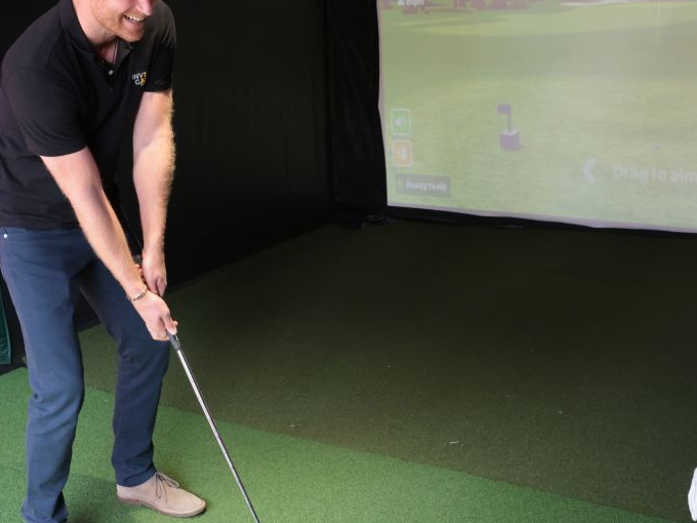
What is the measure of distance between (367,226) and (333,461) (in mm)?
3086

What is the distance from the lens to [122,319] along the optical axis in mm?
2308

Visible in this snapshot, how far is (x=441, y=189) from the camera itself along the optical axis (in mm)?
5686

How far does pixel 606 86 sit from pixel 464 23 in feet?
3.13

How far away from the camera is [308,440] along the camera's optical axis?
290cm

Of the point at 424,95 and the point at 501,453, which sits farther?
the point at 424,95

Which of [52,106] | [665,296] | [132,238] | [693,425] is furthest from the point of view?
[665,296]

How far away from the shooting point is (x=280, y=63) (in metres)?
5.20

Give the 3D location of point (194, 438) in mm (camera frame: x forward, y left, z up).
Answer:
(2948, 488, -563)

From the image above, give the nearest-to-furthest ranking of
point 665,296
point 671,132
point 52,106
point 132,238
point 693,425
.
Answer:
1. point 52,106
2. point 132,238
3. point 693,425
4. point 665,296
5. point 671,132

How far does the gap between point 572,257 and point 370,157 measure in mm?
1524

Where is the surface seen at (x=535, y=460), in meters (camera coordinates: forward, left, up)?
(2.69, -0.56, -0.60)

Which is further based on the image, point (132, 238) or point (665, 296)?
point (665, 296)

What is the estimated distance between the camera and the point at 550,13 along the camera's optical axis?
5192 millimetres

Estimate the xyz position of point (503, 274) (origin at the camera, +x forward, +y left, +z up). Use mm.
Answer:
(4575, -791, -65)

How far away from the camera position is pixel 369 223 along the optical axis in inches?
227

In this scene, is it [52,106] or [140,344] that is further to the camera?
[140,344]

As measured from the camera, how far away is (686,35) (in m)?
4.83

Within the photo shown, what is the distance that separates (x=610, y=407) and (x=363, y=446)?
0.86 metres

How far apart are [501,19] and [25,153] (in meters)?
3.80

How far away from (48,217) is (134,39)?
0.46 metres

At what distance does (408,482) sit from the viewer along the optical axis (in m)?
2.61

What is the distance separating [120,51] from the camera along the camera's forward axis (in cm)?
211
